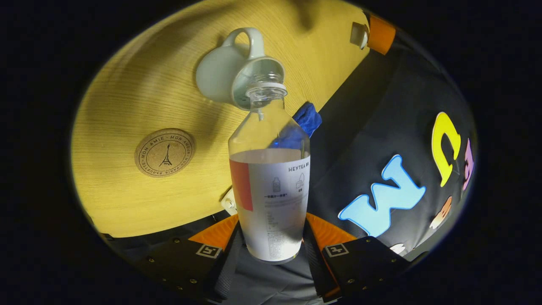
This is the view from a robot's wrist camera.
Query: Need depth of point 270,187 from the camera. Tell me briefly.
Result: Around 8.2 centimetres.
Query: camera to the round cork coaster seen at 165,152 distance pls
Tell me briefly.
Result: Around 14.5 centimetres.
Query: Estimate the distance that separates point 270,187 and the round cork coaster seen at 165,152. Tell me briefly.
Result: I'd say 16.4 centimetres.
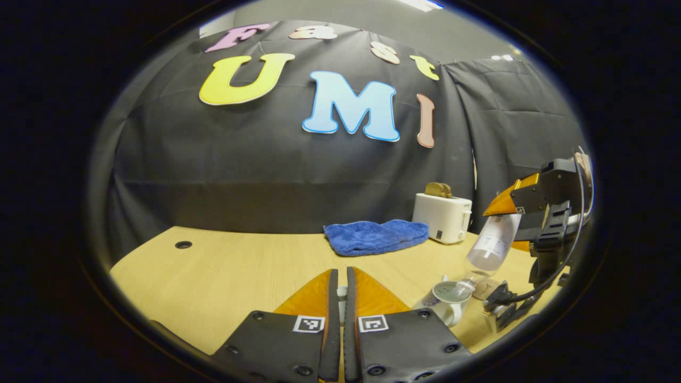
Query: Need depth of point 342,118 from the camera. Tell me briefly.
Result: Around 57.7 centimetres.
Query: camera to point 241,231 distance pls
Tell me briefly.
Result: Around 53.5 centimetres.
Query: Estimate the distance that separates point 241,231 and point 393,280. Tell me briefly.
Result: I'd say 52.4 centimetres.
